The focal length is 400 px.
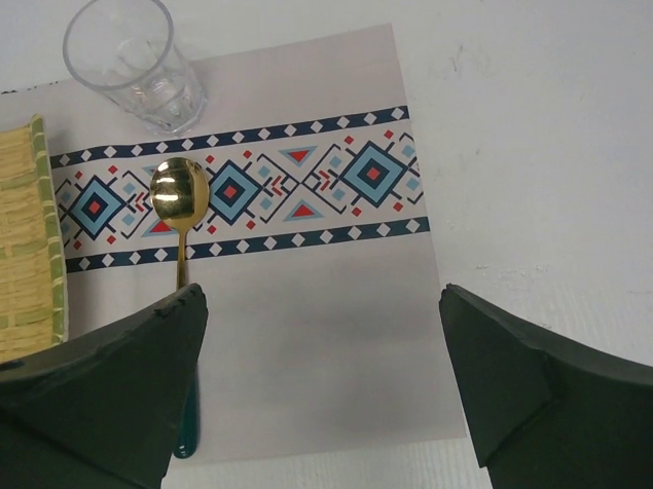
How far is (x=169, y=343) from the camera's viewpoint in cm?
11.3

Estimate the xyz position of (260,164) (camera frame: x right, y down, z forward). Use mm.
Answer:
(-45, -54, 274)

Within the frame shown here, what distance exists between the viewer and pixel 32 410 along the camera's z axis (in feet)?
0.201

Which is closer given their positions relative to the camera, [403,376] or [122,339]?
[122,339]

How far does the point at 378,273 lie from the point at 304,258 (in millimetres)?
48

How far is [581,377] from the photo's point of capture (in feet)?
0.224

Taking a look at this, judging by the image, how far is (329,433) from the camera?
0.234 m

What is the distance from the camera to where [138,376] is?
0.313 ft

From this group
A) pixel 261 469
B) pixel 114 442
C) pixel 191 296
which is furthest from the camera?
pixel 261 469

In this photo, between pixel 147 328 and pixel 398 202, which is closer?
pixel 147 328

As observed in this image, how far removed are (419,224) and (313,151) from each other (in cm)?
8.6

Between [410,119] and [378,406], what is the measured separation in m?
0.186

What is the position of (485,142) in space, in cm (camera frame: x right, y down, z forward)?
(10.5, -6.8, 26.3)

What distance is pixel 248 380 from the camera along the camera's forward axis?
24.5cm

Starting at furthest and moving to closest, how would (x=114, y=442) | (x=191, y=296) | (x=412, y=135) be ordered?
(x=412, y=135) > (x=191, y=296) > (x=114, y=442)

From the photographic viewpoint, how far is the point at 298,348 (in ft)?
0.807

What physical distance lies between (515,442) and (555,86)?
0.257m

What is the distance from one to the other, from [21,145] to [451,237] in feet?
0.946

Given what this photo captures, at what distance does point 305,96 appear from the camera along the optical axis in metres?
0.281

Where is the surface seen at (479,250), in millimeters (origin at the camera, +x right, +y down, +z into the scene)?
(96, 4, 249)

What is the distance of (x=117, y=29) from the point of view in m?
0.243

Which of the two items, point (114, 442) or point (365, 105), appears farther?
point (365, 105)

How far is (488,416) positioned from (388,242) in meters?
0.155
